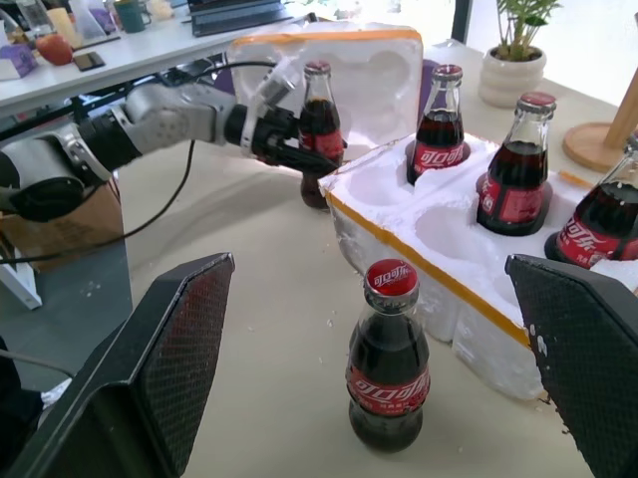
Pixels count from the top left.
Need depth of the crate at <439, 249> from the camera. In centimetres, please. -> 33.6 cm, roughly.
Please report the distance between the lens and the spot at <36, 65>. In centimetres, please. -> About 128.8 cm.
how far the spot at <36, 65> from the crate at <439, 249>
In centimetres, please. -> They're about 151.7 cm apart.
